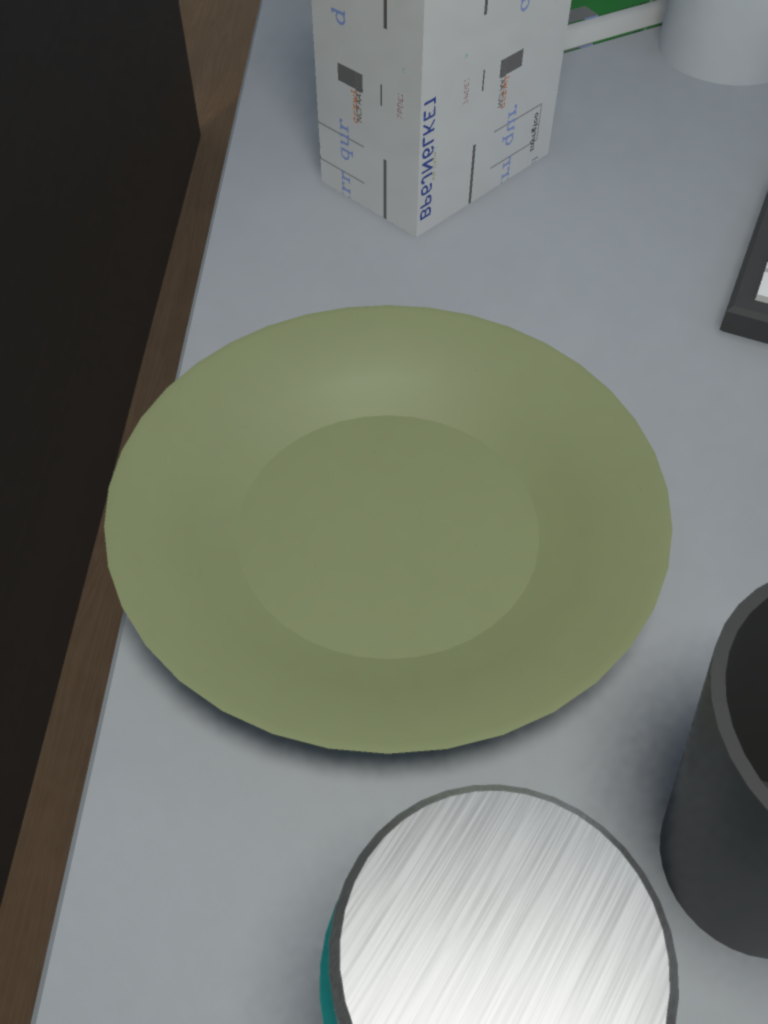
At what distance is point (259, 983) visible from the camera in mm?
245

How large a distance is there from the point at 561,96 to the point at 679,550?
30.6 centimetres

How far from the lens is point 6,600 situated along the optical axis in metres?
1.029

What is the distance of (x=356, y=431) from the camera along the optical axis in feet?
1.176

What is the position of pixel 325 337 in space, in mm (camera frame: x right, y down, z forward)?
(-23, -68, 367)

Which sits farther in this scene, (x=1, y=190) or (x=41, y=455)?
(x=41, y=455)

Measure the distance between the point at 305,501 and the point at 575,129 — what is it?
28.5cm

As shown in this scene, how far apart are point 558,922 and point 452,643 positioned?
14.6 cm

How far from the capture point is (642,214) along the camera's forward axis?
450 mm

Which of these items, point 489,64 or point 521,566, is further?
point 489,64

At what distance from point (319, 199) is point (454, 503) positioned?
0.655ft

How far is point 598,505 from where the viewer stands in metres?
0.325

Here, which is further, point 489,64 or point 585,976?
point 489,64

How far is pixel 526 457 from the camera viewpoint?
1.139ft

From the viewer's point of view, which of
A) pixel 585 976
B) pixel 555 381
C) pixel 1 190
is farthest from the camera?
pixel 1 190

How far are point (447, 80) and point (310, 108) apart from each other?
5.56 inches

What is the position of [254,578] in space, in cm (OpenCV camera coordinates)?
(-4.4, 2.2, 31.7)

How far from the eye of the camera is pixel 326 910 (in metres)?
0.256

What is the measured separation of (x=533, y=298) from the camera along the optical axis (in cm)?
41.2

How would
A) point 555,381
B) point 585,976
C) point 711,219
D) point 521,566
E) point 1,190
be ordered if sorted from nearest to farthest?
point 585,976 < point 521,566 < point 555,381 < point 711,219 < point 1,190

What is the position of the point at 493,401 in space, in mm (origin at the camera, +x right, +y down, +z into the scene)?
(42, -42, 359)

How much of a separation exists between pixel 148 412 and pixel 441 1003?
0.237 meters

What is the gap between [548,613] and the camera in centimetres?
30.3
